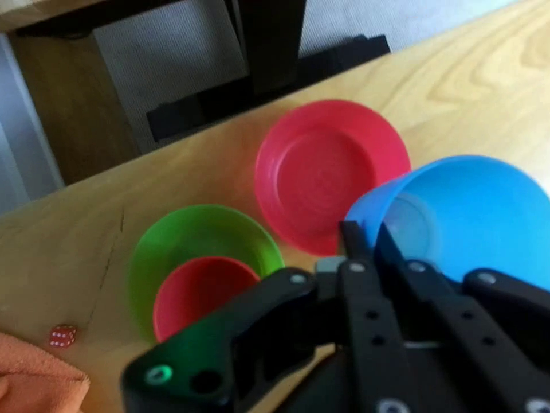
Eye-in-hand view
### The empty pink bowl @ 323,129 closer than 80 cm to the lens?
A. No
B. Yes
B

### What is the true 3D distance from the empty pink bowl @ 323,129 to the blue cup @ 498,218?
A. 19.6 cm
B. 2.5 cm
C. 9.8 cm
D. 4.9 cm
A

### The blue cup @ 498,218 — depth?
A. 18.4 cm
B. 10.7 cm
A

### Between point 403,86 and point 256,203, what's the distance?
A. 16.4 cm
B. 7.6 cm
A

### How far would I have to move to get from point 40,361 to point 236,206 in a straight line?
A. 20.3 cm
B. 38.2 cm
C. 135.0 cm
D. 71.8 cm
A

